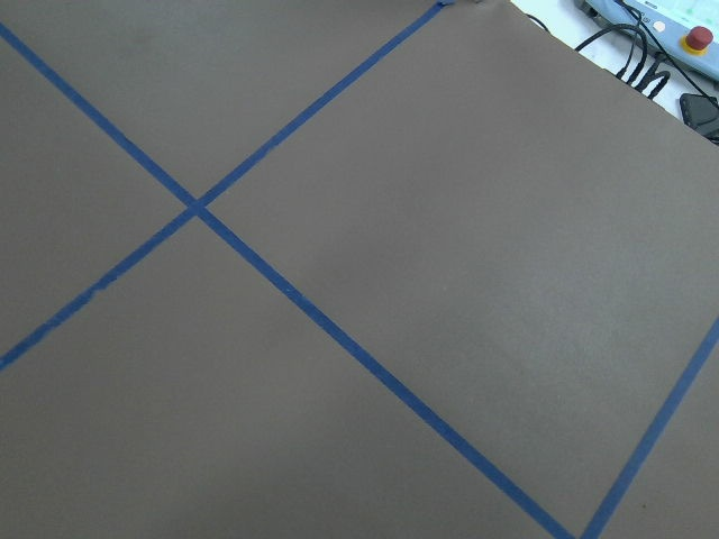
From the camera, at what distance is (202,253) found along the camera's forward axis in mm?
425

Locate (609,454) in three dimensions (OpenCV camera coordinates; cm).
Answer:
(18.7, 14.0, 39.0)

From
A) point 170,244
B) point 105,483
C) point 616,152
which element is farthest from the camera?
point 616,152

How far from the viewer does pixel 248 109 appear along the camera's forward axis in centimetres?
48.4

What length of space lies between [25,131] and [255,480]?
360 millimetres

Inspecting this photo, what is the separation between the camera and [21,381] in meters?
0.37

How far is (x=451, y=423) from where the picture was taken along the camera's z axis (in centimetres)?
38.9

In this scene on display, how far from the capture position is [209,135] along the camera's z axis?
0.47 meters

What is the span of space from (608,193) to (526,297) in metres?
0.14

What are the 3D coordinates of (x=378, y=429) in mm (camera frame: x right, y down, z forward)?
(13, 119, 383)

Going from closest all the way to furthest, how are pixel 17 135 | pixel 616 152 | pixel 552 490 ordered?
pixel 552 490 < pixel 17 135 < pixel 616 152

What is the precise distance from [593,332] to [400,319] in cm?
16.0

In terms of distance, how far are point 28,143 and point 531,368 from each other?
46.6cm

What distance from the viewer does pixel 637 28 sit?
25.14 inches

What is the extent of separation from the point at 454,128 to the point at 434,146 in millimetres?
30

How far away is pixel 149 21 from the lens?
51.6 cm

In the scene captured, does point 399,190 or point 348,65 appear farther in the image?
point 348,65

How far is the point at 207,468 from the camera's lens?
1.190 ft

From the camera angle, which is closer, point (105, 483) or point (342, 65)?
point (105, 483)

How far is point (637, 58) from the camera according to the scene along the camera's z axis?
643mm

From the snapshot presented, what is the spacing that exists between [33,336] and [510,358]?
36.5cm

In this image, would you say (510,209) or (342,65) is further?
(342,65)

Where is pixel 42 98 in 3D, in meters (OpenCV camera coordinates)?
(-0.290, -0.154, 0.470)
